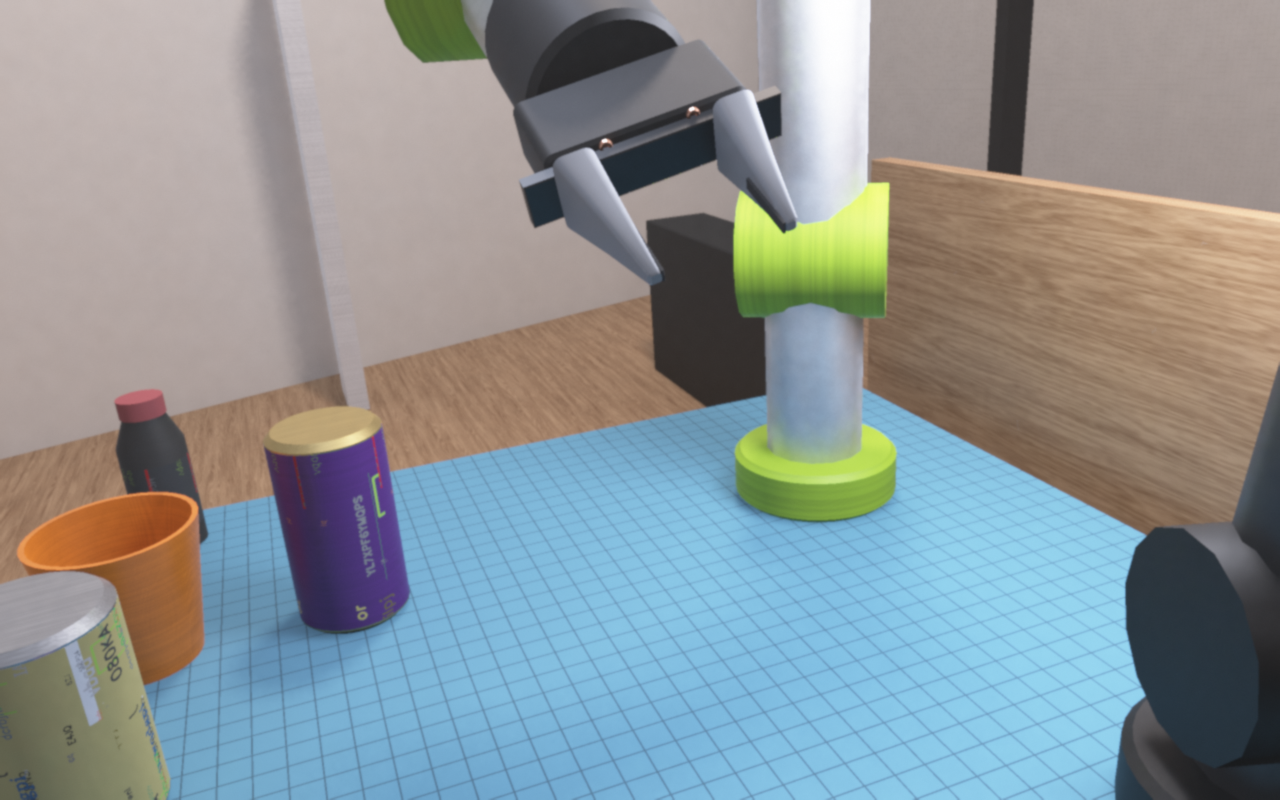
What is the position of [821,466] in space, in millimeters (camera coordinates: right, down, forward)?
(125, 46, 672)

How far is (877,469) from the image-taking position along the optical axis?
0.668 meters

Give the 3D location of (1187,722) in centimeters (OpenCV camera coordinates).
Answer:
(20.5, 12.1, 36.7)

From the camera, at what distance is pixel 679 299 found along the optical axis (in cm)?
274.2

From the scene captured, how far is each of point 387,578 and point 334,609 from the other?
0.111 ft

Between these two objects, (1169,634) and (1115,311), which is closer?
(1169,634)

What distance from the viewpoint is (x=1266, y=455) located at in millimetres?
333

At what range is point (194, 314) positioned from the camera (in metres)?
2.896

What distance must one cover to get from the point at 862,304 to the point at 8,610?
487 millimetres

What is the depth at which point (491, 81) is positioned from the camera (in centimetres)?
329.1

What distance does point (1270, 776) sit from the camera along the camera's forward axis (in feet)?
1.177

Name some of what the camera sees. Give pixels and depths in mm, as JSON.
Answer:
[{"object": "cup", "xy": [140, 577], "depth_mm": 516}]

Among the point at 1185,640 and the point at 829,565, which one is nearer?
the point at 1185,640

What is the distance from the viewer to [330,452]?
53.6 cm

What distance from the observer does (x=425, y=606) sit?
0.602m

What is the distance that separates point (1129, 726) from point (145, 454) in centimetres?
60.1

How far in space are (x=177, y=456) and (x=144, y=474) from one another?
23 millimetres

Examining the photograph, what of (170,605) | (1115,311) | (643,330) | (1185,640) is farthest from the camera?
(643,330)
